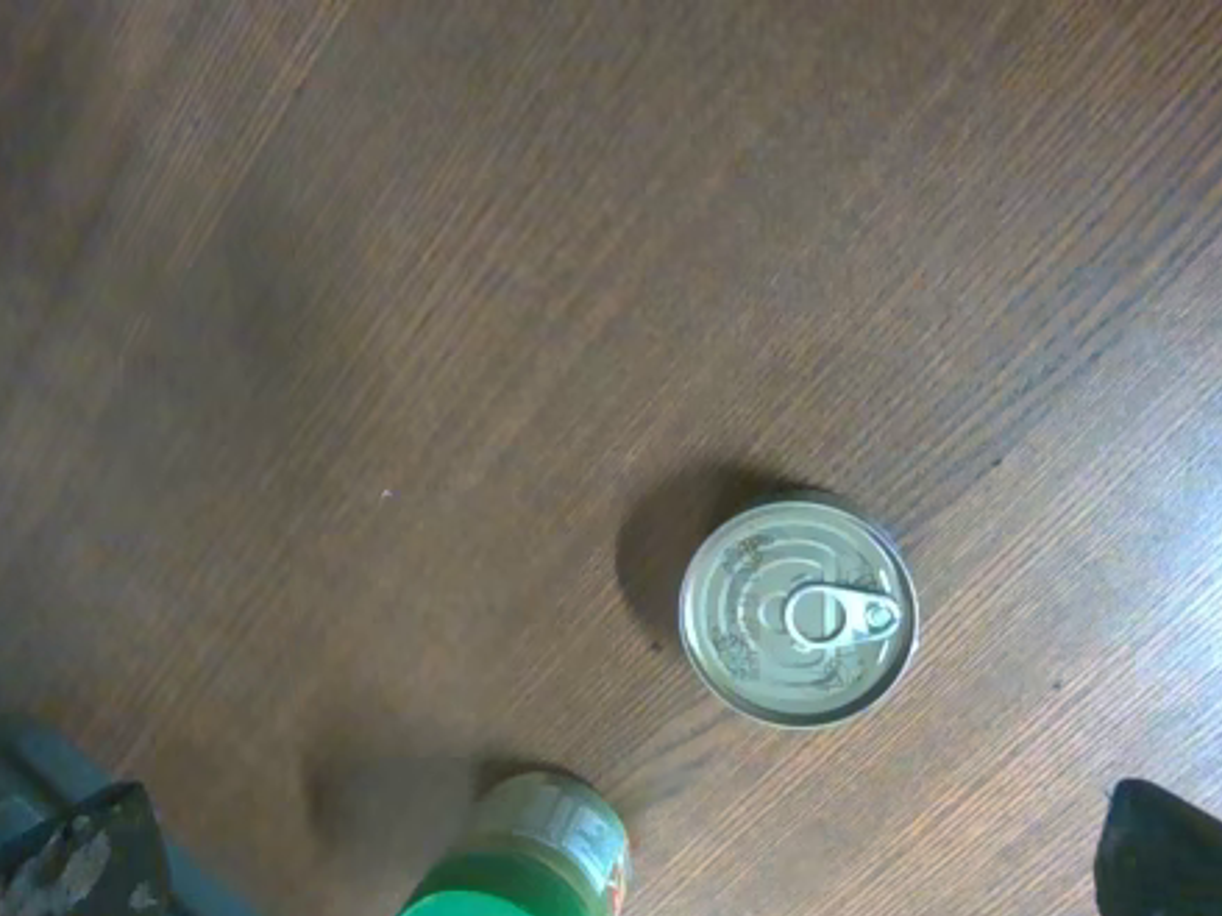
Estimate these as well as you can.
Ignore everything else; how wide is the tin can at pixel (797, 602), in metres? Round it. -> 0.08 metres
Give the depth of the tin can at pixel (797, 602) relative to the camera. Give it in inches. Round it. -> 11 inches
